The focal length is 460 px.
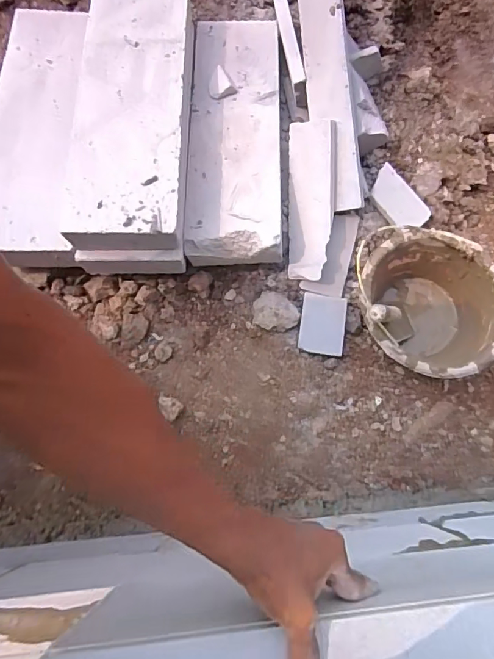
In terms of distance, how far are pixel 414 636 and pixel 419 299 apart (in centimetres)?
77.9

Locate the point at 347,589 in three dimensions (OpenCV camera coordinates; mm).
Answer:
(84, 196, 405)

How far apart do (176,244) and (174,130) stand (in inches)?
8.51

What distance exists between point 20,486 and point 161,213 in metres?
0.60

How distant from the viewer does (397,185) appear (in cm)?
100.5

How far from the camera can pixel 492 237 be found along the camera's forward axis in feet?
3.43

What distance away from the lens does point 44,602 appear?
22.66 inches

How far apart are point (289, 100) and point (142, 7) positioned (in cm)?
37.8

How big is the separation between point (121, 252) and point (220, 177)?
24.8 cm

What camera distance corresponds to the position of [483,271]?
2.771 feet

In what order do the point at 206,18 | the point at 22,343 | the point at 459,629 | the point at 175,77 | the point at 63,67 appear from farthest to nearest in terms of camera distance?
the point at 206,18 > the point at 63,67 > the point at 175,77 > the point at 459,629 > the point at 22,343

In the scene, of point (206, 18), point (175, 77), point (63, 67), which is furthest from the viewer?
point (206, 18)

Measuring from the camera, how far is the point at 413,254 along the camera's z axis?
3.086 feet

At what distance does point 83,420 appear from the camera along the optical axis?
29.5cm

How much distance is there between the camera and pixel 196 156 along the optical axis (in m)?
0.92

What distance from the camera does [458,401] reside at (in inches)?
38.69

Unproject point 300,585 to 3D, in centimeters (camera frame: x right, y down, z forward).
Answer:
(4.3, 17.4, 36.9)

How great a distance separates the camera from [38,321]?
0.853 feet

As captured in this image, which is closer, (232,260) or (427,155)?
(232,260)

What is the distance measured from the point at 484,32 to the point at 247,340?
1.14 metres

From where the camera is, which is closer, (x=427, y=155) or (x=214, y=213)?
(x=214, y=213)

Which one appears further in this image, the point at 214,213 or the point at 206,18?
the point at 206,18

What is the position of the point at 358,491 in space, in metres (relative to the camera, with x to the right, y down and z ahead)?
(0.227, 0.300, 0.962)
